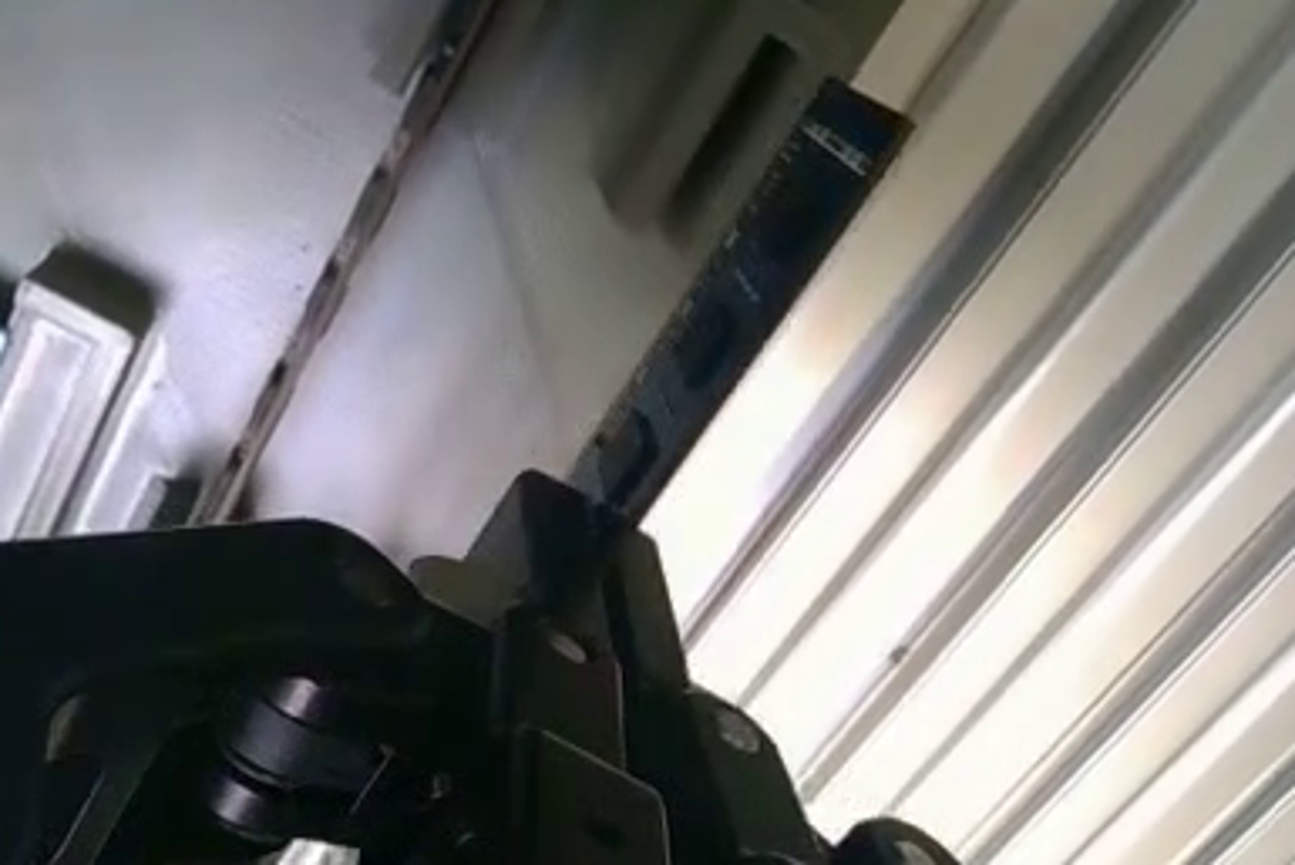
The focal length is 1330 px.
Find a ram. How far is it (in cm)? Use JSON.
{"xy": [748, 260], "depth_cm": 13.7}
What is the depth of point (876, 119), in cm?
13.1
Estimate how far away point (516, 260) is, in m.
0.197
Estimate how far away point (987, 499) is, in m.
0.226
